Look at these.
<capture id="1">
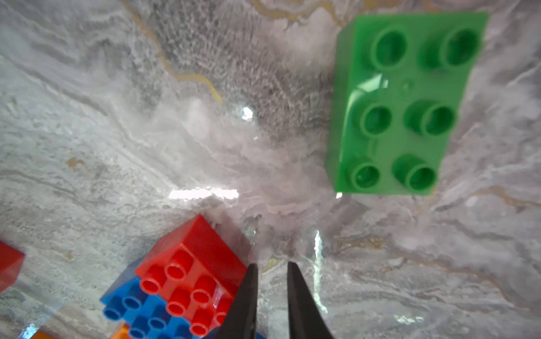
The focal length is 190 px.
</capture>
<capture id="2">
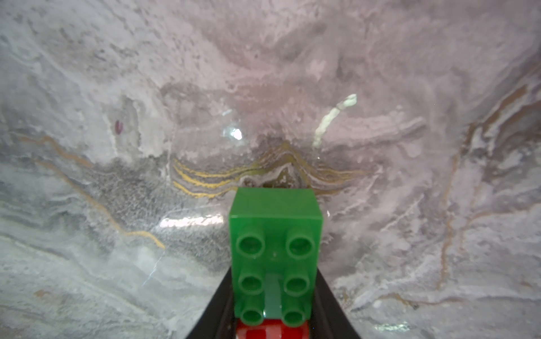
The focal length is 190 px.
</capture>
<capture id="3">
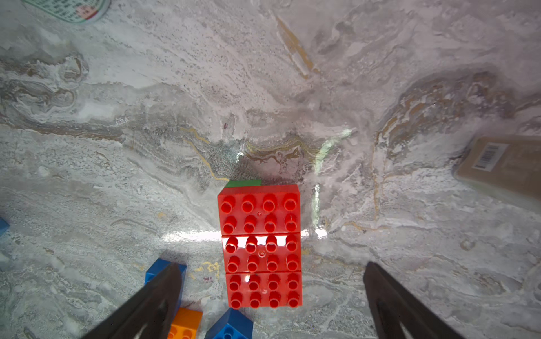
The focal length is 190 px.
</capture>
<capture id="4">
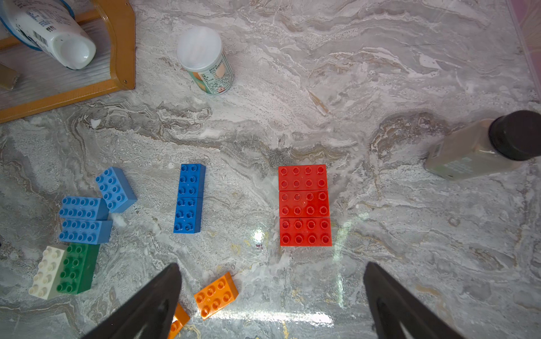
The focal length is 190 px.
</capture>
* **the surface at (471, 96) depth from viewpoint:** 29.2 cm
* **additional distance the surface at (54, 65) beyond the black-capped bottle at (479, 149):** 19.0 cm
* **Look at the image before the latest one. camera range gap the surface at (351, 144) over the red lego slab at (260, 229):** 2.4 cm
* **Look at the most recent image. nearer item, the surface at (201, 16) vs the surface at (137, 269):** The surface at (137, 269)
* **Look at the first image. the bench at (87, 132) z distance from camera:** 8.5 cm
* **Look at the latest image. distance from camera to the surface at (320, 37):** 34.2 cm
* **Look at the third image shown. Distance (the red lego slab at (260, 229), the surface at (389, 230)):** 13.3 cm
